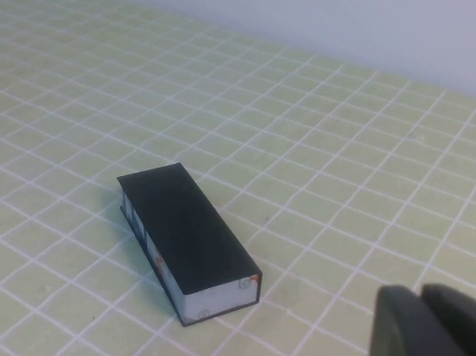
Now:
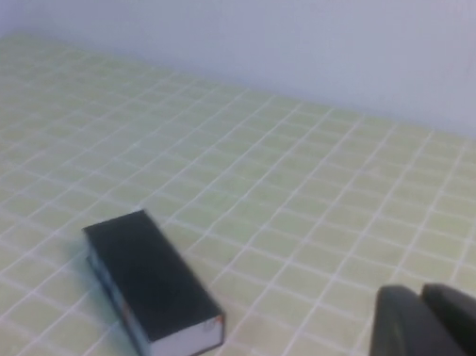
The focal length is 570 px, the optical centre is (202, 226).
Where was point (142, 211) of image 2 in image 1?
[178, 165]
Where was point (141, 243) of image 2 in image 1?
[179, 195]
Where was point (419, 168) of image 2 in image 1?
[467, 139]
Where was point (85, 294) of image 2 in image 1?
[118, 242]
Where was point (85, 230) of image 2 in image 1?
[119, 179]
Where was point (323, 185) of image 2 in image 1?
[365, 150]
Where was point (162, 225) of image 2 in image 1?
[198, 180]
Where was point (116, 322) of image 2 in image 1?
[150, 273]
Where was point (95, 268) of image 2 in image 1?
[129, 218]
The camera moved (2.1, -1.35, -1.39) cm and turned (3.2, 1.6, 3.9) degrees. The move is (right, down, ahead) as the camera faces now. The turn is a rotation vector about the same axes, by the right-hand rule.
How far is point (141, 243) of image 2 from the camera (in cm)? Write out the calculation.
Same point in image 1: (179, 195)
Lens distortion: small
Corrected for the turn = (179, 195) rotated by (-3.2, -1.6, -3.9) degrees = (162, 229)
Shift in x = 162 − 141 = 21 px
Pixels from centre = 162 − 202 = -40 px
Depth = (focal length × move right − pixels from centre × move ahead) ÷ shift = (570 × 2.1 − (-40) × (-1.39)) ÷ 21 = (1197 − 55.6) ÷ 21 = 1141.4 ÷ 21 = 54.4 cm
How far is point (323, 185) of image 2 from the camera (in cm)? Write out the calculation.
Same point in image 1: (365, 150)
Lens distortion: small
Corrected for the turn = (365, 150) rotated by (-3.2, -1.6, -3.9) degrees = (343, 172)
Shift in x = 343 − 323 = 20 px
Pixels from centre = 343 − 202 = 141 px
Depth = (focal length × move right − pixels from centre × move ahead) ÷ shift = (570 × 2.1 − 141 × (-1.39)) ÷ 20 = (1197 − (-195.99)) ÷ 20 = 1392.99 ÷ 20 = 69.6 cm
